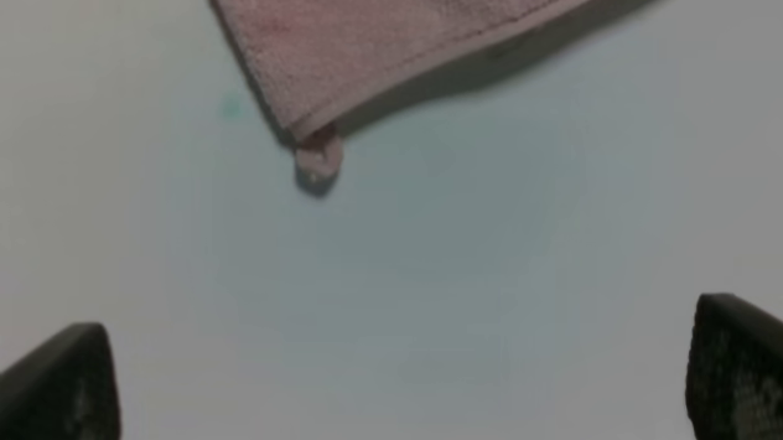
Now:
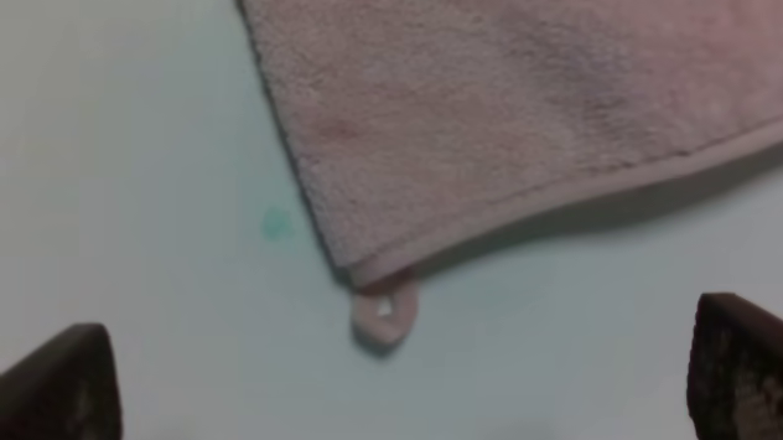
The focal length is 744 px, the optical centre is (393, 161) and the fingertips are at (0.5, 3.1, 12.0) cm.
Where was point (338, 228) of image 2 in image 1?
[281, 97]
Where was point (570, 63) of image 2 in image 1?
out of view
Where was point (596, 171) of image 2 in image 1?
[458, 39]
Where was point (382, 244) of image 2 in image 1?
[314, 105]
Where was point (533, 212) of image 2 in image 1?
[418, 72]
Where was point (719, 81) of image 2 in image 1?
out of view
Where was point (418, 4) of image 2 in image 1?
out of view
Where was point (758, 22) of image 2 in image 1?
out of view
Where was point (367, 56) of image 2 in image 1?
out of view
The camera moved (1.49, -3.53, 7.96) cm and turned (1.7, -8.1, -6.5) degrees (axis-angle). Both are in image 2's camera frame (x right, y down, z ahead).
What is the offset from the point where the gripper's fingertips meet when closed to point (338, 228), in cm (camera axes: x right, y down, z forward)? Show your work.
Same point in image 1: (281, 97)
Lens distortion: small
With the camera's turn undone = (281, 97) rotated by (-1.7, 8.1, 6.5) degrees = (394, 114)
Parallax in y = 114 − 228 = -114 px
Pixels from centre = 114 − 161 = -47 px
Depth = (focal length × move down − pixels from centre × move ahead) / parallax = (744 × (-3.53) − (-47) × 7.96) / (-114) = (-2626.32 − (-374.12)) / (-114) = -2252.2 / (-114) = 19.8 cm
Right of the camera = (x − centre x) × depth / focal length = (338 − 393) × 19.8 / 744 = -1.5 cm
Down from the camera = (y − centre y) × depth / focal length = (228 − 161) × 19.8 / 744 = 1.8 cm
From the fingertips = (right, down, depth) − fingertips = (-1.5, 1.8, 19.8) − (0.5, 3.1, 12.0) = (-2.0, -1.3, 7.8) cm
Between the fingers? no
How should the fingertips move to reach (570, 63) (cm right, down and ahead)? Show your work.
Same point in image 1: out of view, so can't triangulate
Depth ≈ 20.0 cm
Right of the camera = (x − centre x) × depth / focal length = (570 − 393) × 20.0 / 744 = 4.8 cm
Down from the camera = (y − centre y) × depth / focal length = (63 − 161) × 20.0 / 744 = -2.6 cm
From the fingertips = (right, down, depth) − fingertips = (4.8, -2.6, 20.0) − (0.5, 3.1, 12.0) = (4.3, -5.7, 8.0) cm
Between the fingers? no
